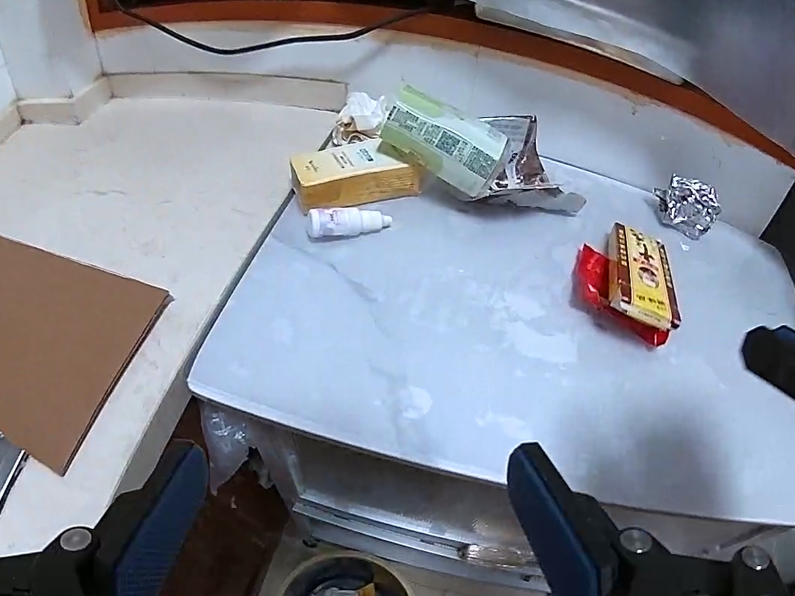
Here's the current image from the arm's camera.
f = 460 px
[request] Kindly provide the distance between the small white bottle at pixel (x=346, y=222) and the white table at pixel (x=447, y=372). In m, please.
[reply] 0.152
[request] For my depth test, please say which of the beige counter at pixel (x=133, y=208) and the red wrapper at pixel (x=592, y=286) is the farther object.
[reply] beige counter
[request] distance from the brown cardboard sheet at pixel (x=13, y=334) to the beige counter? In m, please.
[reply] 0.176
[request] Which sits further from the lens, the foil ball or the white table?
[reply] foil ball
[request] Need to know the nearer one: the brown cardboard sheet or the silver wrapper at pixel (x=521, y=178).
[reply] brown cardboard sheet
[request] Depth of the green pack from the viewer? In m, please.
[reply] 0.361
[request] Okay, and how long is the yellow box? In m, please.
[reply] 0.105
